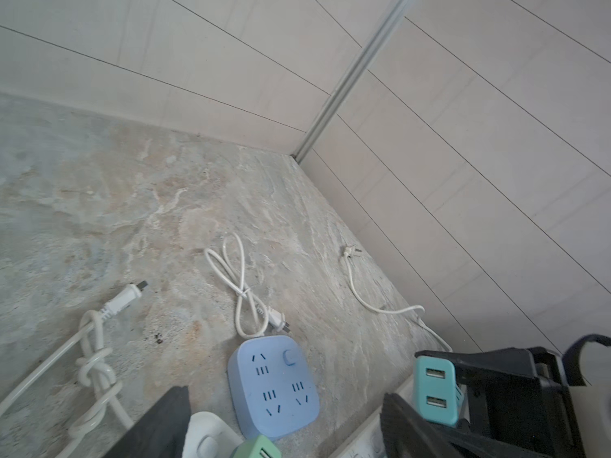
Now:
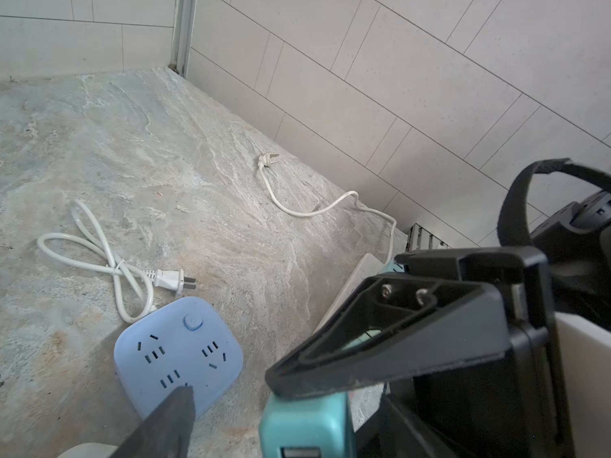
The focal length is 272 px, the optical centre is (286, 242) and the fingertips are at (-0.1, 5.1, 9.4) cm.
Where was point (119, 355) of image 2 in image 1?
[240, 358]
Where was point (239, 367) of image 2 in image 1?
[316, 414]
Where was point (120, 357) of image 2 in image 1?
[241, 360]
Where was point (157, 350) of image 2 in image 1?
[264, 367]
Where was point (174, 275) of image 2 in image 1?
[277, 315]
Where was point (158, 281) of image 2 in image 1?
[268, 315]
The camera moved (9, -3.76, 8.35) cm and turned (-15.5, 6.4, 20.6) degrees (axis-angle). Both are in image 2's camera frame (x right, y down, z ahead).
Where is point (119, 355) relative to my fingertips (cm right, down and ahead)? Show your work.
In image 1: (240, 358)
Lens distortion: small
Without the rotation = (240, 358) rotated by (15.5, -6.4, -20.6) degrees = (242, 294)
Disparity in x = 242 - 119 = 123 px
Pixels from centre = 242 - 286 = -44 px
Depth = (focal length * move right - pixels from centre * move ahead) / disparity = (272 * 9 - (-44) * 8.35) / 123 = (2448 - (-367.4)) / 123 = 2815.4 / 123 = 22.9 cm
Right of the camera ~ -14.0 cm
Down from the camera ~ 8.8 cm
From the fingertips = (right, down, depth) - fingertips = (-14.0, 8.8, 22.9) - (-0.1, 5.1, 9.4) = (-13.9, 3.7, 13.5) cm
Between the fingers? no
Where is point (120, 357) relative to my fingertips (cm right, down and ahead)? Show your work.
In image 1: (241, 360)
Lens distortion: small
Without the rotation = (241, 360) rotated by (15.5, -6.4, -20.6) degrees = (244, 295)
Disparity in x = 244 - 120 = 124 px
Pixels from centre = 244 - 286 = -42 px
Depth = (focal length * move right - pixels from centre * move ahead) / disparity = (272 * 9 - (-42) * 8.35) / 124 = (2448 - (-350.7)) / 124 = 2798.7 / 124 = 22.6 cm
Right of the camera ~ -13.7 cm
Down from the camera ~ 8.8 cm
From the fingertips = (right, down, depth) - fingertips = (-13.7, 8.8, 22.6) - (-0.1, 5.1, 9.4) = (-13.6, 3.7, 13.2) cm
Between the fingers? no
